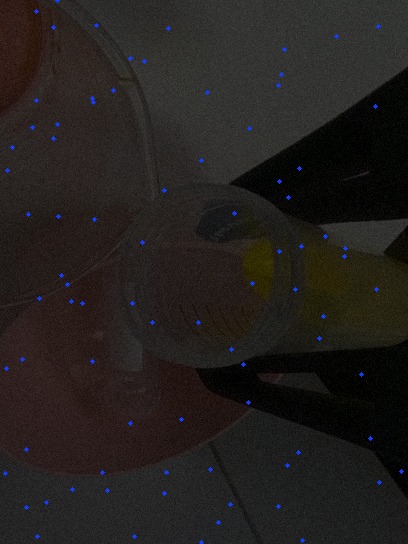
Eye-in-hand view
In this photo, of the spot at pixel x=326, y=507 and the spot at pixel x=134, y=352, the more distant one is the spot at pixel x=326, y=507.
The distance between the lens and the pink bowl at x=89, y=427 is twenty-eight centimetres.
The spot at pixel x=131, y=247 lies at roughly eleven centimetres from the camera.
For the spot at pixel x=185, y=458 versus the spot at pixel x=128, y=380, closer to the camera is the spot at pixel x=128, y=380.
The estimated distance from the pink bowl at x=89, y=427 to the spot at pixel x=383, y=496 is forty-eight centimetres.
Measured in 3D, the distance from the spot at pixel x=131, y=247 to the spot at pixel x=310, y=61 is nineteen centimetres.
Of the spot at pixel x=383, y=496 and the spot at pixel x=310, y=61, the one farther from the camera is the spot at pixel x=383, y=496.
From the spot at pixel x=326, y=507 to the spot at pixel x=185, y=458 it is eighteen centimetres.
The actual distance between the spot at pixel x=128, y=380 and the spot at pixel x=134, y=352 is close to three centimetres.
